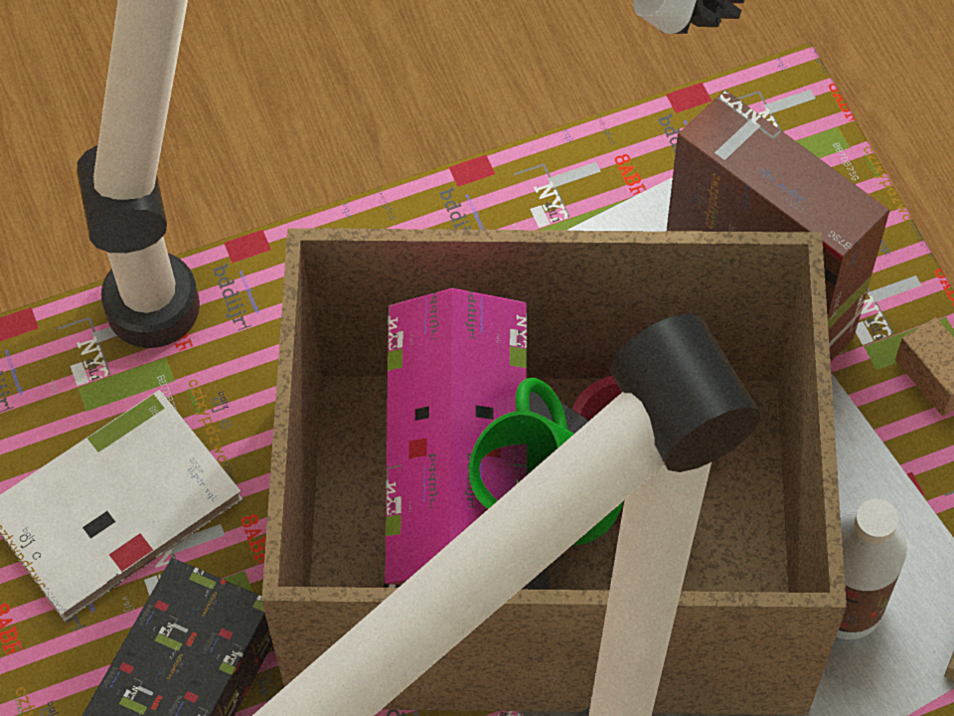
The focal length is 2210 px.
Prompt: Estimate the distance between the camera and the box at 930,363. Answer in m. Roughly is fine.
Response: 1.8

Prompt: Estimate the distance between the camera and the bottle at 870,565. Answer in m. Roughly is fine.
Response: 1.6

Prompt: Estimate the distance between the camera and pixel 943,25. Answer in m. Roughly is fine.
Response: 2.8

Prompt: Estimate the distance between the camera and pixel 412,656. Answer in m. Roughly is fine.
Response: 1.1

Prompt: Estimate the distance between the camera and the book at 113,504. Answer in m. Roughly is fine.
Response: 1.8

